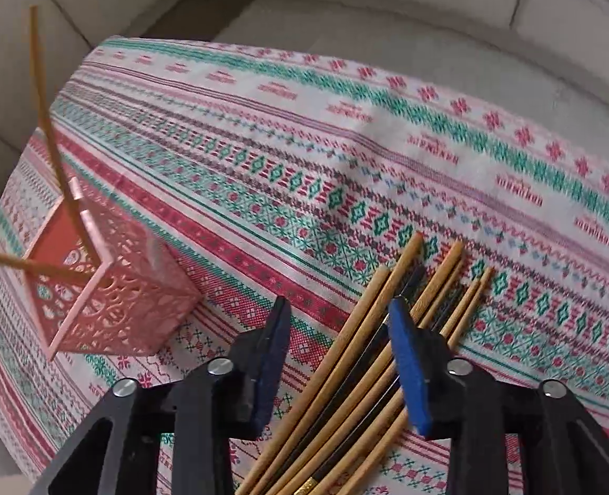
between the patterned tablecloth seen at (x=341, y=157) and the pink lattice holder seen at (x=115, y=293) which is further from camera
The patterned tablecloth, it's more distant.

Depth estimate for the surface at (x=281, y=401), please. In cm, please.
The depth is 19.7 cm.

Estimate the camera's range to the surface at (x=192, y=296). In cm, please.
21.8 cm or so.

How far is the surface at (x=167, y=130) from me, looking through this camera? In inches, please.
The depth is 11.1 in.

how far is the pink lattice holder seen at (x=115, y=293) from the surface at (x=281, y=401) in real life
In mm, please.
They're about 122 mm apart.

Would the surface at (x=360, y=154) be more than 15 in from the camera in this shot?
no

